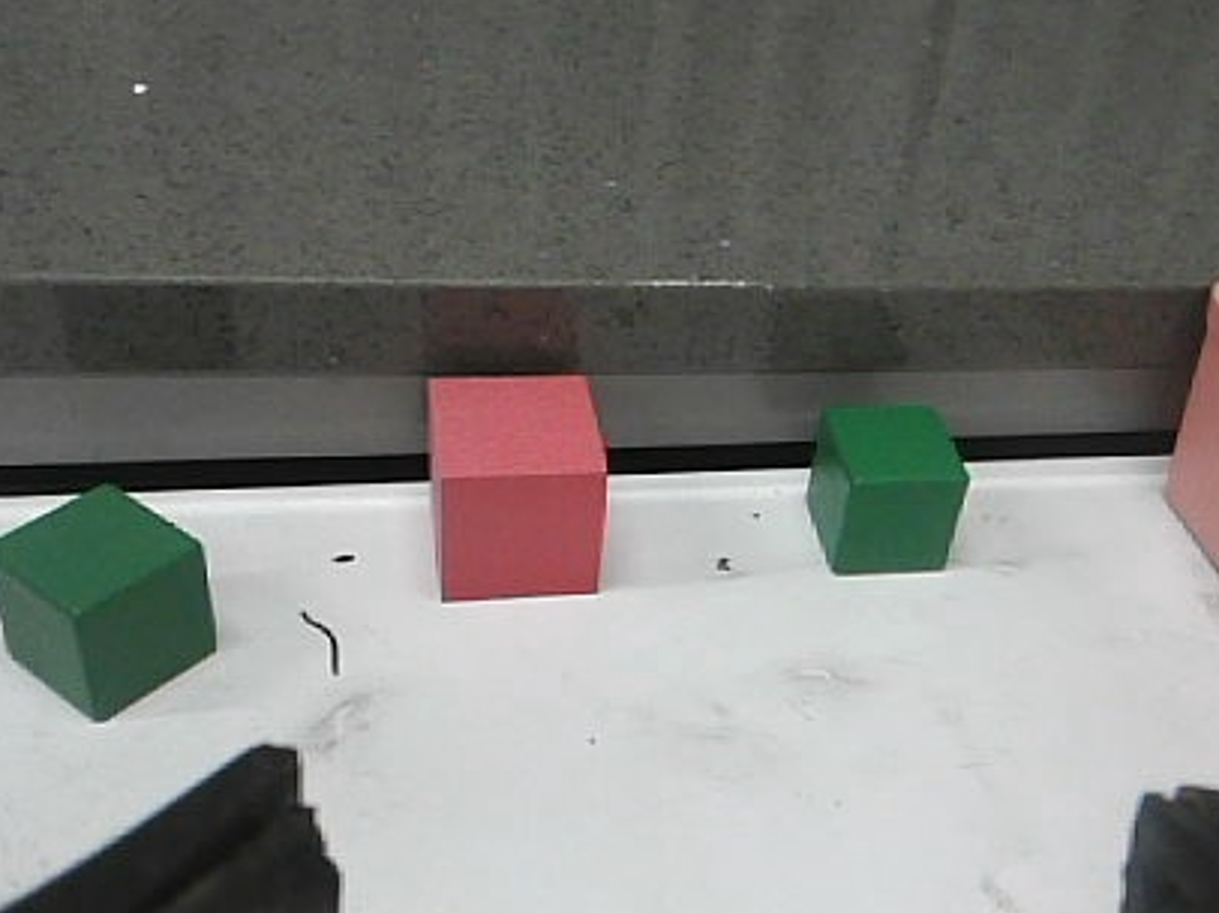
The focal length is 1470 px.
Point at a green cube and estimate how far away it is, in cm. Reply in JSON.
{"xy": [97, 584], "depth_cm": 46.7}
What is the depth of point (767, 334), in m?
0.59
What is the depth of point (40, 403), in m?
0.55
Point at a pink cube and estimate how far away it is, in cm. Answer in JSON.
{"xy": [517, 442], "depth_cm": 53.1}
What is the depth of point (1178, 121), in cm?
75.0
